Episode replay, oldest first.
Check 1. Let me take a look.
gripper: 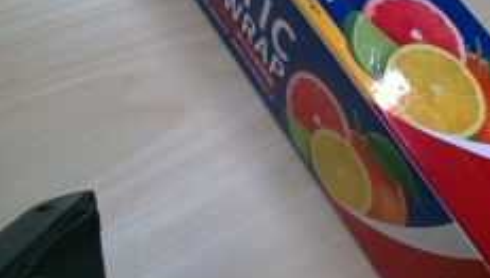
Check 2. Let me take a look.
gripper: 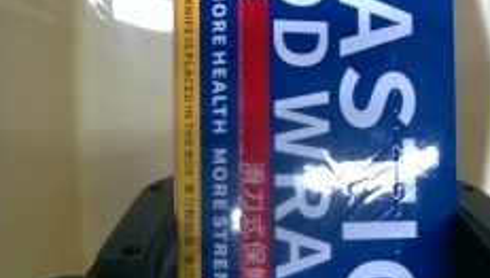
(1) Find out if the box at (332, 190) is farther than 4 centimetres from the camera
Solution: Yes.
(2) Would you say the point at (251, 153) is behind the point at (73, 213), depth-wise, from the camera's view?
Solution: No.
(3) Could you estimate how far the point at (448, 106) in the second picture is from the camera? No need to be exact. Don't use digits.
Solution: Nine centimetres.
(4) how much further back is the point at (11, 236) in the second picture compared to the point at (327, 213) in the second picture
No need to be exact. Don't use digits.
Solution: Eight centimetres.
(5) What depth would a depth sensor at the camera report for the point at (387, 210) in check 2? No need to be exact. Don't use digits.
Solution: Eight centimetres.
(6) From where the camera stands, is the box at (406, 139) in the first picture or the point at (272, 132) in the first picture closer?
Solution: The box at (406, 139) in the first picture.
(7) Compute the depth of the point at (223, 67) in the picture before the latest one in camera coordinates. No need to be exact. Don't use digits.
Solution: Nineteen centimetres.
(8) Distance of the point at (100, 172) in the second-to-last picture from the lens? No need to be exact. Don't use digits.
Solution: Sixteen centimetres.
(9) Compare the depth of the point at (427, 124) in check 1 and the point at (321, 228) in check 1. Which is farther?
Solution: The point at (321, 228) in check 1.
